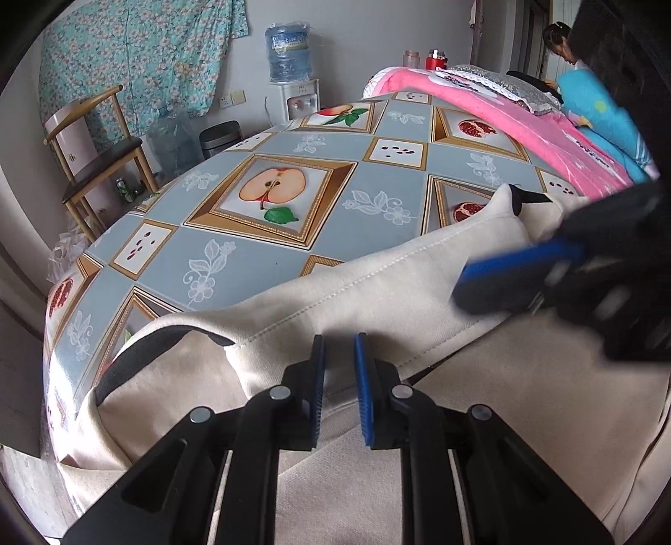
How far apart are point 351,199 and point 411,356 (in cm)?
14.6

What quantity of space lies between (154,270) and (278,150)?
20.4cm

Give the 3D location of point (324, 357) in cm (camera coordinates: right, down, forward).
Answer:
(-0.5, 3.2, 10.7)

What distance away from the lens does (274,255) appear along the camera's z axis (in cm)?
18.1

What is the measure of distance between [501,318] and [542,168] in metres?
0.260

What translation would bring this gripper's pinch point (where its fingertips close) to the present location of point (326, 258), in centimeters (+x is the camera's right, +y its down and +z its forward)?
(-0.6, -5.1, 4.6)

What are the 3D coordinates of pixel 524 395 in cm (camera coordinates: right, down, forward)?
(9.6, 5.7, 9.5)

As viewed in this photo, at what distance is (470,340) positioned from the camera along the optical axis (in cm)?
11.7

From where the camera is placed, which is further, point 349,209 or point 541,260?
point 349,209

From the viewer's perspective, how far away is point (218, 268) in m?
0.177

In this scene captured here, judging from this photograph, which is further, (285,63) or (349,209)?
(285,63)

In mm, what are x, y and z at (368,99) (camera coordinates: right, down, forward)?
(56, -309, 355)

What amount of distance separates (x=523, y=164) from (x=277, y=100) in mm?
1530

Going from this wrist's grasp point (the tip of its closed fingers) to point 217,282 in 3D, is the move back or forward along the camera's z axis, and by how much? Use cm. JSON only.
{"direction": "forward", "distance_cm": 3.8}

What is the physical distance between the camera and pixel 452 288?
12.3cm

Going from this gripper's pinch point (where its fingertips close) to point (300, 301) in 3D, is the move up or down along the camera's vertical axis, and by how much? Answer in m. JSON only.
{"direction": "up", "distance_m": 0.025}

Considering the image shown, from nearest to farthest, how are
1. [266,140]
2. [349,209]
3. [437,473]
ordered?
1. [437,473]
2. [349,209]
3. [266,140]

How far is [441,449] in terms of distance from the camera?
51 millimetres

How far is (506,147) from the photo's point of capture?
25.0 centimetres

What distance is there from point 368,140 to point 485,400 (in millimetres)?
299

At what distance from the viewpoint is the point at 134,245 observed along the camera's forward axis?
0.202m

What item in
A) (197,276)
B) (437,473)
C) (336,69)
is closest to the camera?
(437,473)

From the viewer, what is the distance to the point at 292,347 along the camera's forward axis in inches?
4.50

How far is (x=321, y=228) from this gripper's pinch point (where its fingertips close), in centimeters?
10.0

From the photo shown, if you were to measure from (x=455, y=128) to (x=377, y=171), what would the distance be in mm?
169

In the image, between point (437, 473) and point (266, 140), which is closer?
point (437, 473)

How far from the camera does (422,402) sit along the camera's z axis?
0.070 metres
